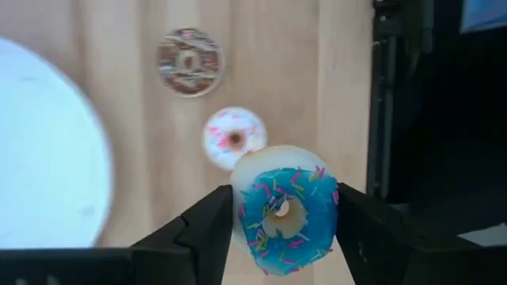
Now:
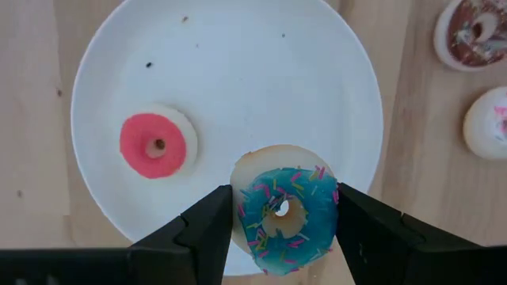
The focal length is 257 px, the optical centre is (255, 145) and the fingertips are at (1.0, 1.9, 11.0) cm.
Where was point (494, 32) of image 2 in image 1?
[196, 64]
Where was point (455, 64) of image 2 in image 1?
[176, 93]
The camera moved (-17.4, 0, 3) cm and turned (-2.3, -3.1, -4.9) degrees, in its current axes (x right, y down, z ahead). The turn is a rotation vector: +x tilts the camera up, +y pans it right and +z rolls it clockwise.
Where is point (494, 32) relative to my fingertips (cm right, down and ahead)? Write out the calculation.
Match in image 1: (196, 64)
Lens distortion: small
Without the rotation = (196, 64) rotated by (2.3, 3.1, 4.9) degrees = (217, 49)
Disparity in x = 217 - 494 = -277 px
Pixels from centre = 217 - 255 = -38 px
Depth = (focal length * move right - pixels from centre * move ahead) / disparity = (257 * (-17.4) - (-38) * 3) / (-277) = (-4471.8 - (-114)) / (-277) = -4357.8 / (-277) = 15.7 cm
Right of the camera ~ 14.8 cm
Down from the camera ~ -7.0 cm
Offset = (right, down, depth) - fingertips = (14.8, -7.0, 15.7) - (1.0, 1.9, 11.0) = (13.8, -8.9, 4.7) cm
Would the fingertips close on that exact spot? no
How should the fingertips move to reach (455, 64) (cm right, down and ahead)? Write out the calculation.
Match in image 1: (176, 93)
Lens distortion: small
Without the rotation = (176, 93) rotated by (2.3, 3.1, 4.9) degrees = (195, 77)
Disparity in x = 195 - 455 = -260 px
Pixels from centre = 195 - 255 = -60 px
Depth = (focal length * move right - pixels from centre * move ahead) / disparity = (257 * (-17.4) - (-60) * 3) / (-260) = (-4471.8 - (-180)) / (-260) = -4291.8 / (-260) = 16.5 cm
Right of the camera ~ 13.0 cm
Down from the camera ~ -5.2 cm
Offset = (right, down, depth) - fingertips = (13.0, -5.2, 16.5) - (1.0, 1.9, 11.0) = (12.0, -7.1, 5.5) cm
Would the fingertips close on that exact spot? no
